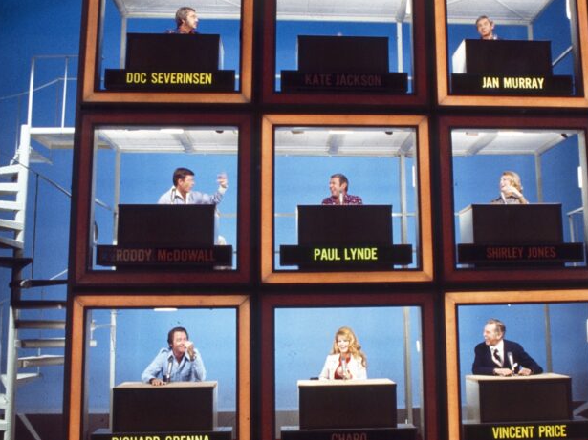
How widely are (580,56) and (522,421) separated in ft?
9.34

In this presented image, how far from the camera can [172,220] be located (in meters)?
4.80

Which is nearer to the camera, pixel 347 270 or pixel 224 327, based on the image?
pixel 347 270

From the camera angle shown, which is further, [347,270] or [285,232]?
[285,232]

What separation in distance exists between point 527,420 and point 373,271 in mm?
1562

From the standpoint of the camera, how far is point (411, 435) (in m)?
4.65

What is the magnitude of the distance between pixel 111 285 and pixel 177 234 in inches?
23.0

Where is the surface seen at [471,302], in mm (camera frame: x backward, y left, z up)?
(-4758, -1308, -604)

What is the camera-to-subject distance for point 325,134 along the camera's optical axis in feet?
18.7

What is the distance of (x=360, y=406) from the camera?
15.4 ft

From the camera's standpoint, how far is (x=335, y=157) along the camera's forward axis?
7432 millimetres

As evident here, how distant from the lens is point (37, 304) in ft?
19.2

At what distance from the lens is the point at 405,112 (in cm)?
492

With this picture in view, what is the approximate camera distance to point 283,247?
4.79 metres

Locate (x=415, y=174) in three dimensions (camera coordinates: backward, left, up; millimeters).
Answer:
(-4953, -931, 351)

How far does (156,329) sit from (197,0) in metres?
3.50

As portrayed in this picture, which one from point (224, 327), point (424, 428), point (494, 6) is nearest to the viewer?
point (424, 428)

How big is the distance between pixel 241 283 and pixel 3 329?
365 cm

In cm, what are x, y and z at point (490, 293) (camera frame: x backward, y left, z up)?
(-479, -145, -55)

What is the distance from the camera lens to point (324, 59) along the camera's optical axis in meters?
5.04

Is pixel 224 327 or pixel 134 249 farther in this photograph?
pixel 224 327

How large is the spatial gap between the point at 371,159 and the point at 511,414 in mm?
3465

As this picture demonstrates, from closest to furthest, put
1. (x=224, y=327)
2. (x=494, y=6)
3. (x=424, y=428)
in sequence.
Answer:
(x=424, y=428)
(x=494, y=6)
(x=224, y=327)
